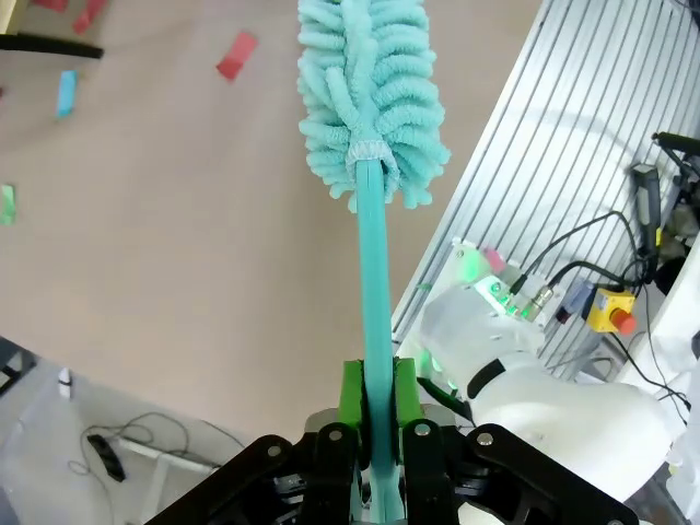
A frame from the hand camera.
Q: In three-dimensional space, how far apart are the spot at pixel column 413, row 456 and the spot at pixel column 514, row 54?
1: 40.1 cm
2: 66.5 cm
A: 1
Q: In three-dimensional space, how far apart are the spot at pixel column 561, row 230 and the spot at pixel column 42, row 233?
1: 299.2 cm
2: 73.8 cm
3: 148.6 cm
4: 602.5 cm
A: 2
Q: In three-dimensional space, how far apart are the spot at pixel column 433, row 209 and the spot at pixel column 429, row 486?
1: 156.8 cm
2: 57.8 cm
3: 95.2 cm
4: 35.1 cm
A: 4
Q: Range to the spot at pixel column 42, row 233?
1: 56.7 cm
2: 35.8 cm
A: 2
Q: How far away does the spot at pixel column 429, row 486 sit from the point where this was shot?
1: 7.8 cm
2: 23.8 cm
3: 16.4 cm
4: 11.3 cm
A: 1
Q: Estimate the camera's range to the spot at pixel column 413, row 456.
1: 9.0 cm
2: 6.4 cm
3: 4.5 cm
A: 1
